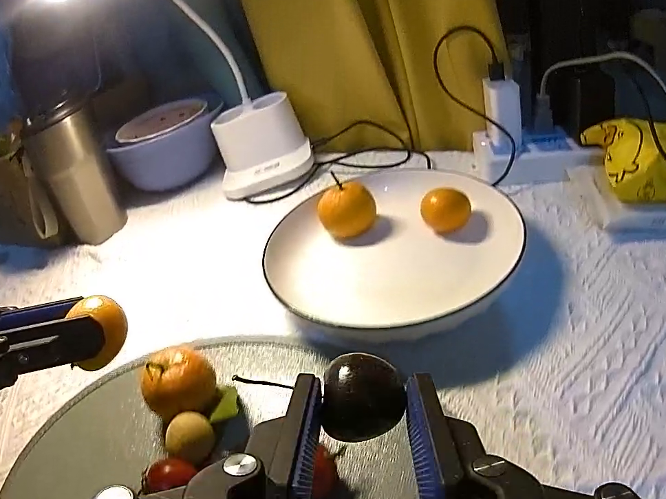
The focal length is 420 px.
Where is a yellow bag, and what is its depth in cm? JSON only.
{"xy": [646, 173], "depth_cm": 24.7}
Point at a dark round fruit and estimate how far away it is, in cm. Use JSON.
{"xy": [364, 397], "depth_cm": 11.5}
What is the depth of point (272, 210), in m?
0.392
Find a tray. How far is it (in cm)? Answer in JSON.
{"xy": [44, 458], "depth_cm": 20.1}
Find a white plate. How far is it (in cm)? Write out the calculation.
Position in the image: (437, 293)
Opposite edges: (263, 269), (525, 230)
Span in pixels = sqrt((525 - 263)^2 + (269 - 230)^2) = 265 px
Real span ≈ 17.4 cm
Distance from the camera = focal length * real span / span in pixels = 420 * 17.4 / 265 = 27.6 cm
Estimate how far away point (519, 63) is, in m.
0.376
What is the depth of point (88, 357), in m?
0.149
